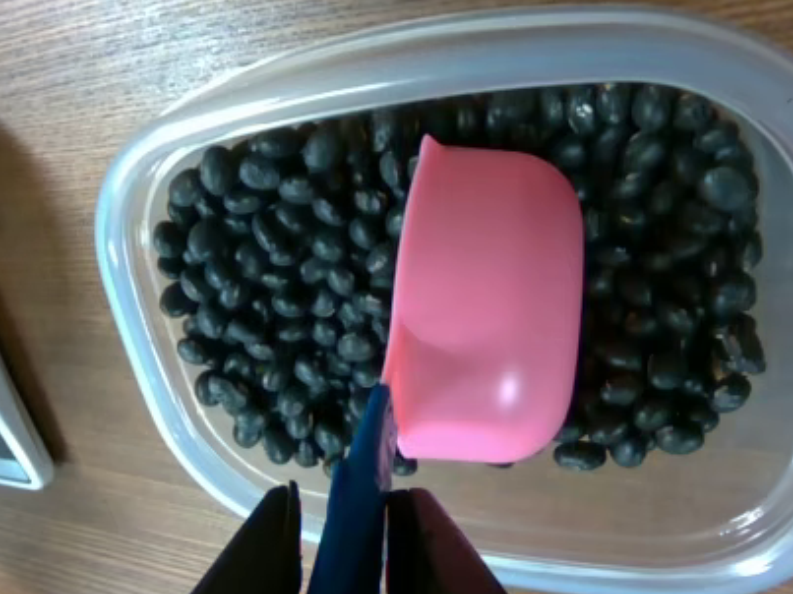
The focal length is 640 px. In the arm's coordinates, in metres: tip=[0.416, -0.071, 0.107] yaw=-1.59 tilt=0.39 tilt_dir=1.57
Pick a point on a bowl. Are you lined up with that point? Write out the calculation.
Bowl: at (719, 551)
Spot straight below the gripper: (422, 388)
Offset right in the picture ≈ 0.060 m
Offset up in the picture ≈ -0.028 m
Picture right, in the arm's axes = (cos(yaw), sin(yaw)) = (cos(-1.59), sin(-1.59)) = (-0.019, -1.000)
Picture up, in the arm's axes = (-sin(yaw), cos(yaw)) = (1.000, -0.019)
Move = offset right · picture right + offset up · picture up = 0.060 · (-0.019, -1.000) + (-0.028) · (1.000, -0.019) = (-0.029, -0.059) m
New position = tip + move = (0.416, -0.071) + (-0.029, -0.059) = (0.387, -0.130) m
Distance to move = √((-0.029)² + (-0.059)²) = 0.066 m
Lined up (within 0.02 m)? 0.066 ≥ 0.02, so no
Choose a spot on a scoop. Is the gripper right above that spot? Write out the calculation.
Scoop: at (487, 286)
Spot straight below the gripper: (422, 388)
Offset right in the picture ≈ 0.009 m
Offset up in the picture ≈ 0.018 m
Picture right, in the arm's axes = (cos(yaw), sin(yaw)) = (cos(-1.59), sin(-1.59)) = (-0.019, -1.000)
Picture up, in the arm's axes = (-sin(yaw), cos(yaw)) = (1.000, -0.019)
Move = offset right · picture right + offset up · picture up = 0.009 · (-0.019, -1.000) + 0.018 · (1.000, -0.019) = (0.018, -0.009) m
New position = tip + move = (0.416, -0.071) + (0.018, -0.009) = (0.434, -0.080) m
Distance to move = √(0.018² + (-0.009)²) = 0.02012 m
Lined up (within 0.02 m)? 0.02012 ≥ 0.02, so no
